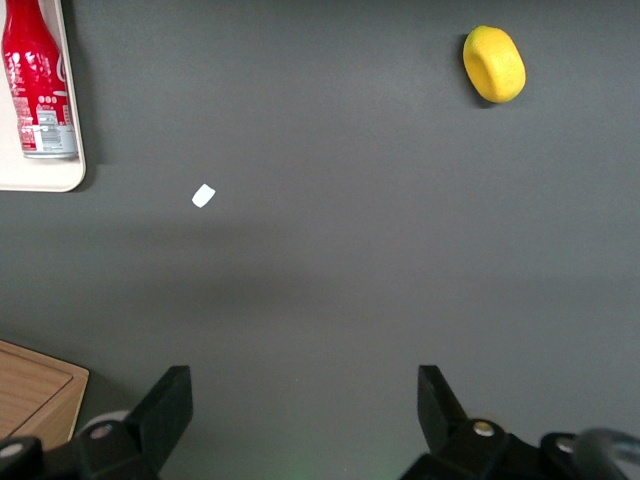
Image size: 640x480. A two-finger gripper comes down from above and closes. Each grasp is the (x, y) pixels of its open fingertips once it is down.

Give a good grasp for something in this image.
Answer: [[460, 85], [521, 46]]

